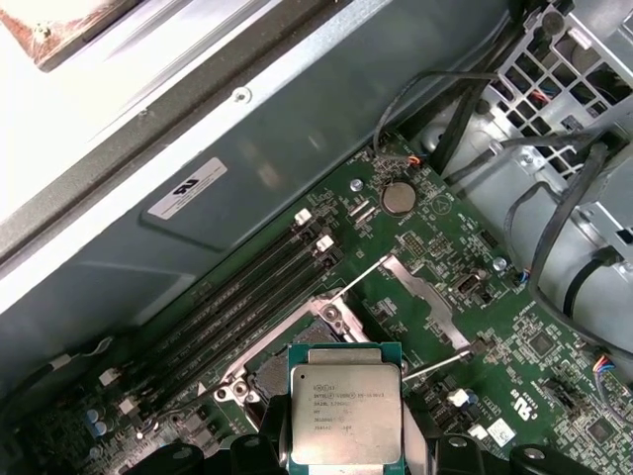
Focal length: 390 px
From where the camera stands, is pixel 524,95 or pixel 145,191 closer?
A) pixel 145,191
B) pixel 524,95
A)
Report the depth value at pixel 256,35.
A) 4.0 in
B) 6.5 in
A)
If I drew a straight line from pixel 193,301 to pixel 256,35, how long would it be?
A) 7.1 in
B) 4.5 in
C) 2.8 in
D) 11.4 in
A)
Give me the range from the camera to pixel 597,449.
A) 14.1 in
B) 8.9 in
B)
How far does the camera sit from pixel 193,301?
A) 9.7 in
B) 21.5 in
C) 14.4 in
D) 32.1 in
A)
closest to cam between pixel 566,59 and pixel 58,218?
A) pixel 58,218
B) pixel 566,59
A)
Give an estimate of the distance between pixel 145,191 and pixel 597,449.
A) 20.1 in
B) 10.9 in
B)
